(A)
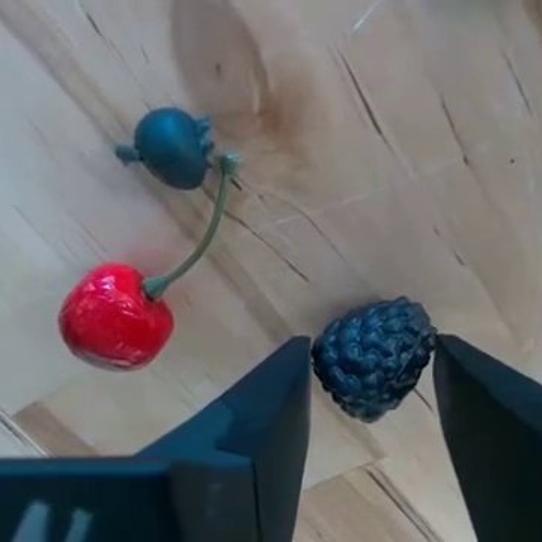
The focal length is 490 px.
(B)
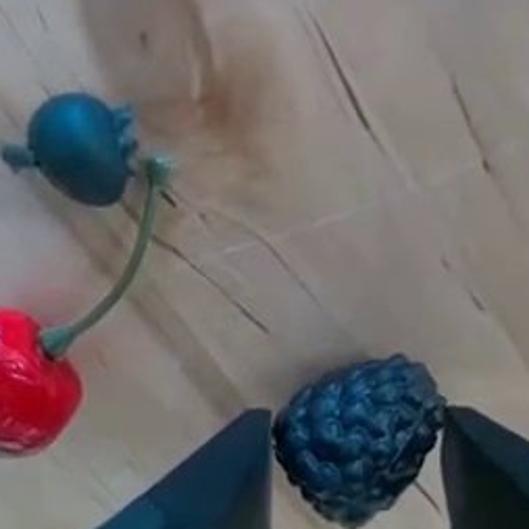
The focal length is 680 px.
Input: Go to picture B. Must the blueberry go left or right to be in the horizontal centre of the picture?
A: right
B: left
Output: A: right
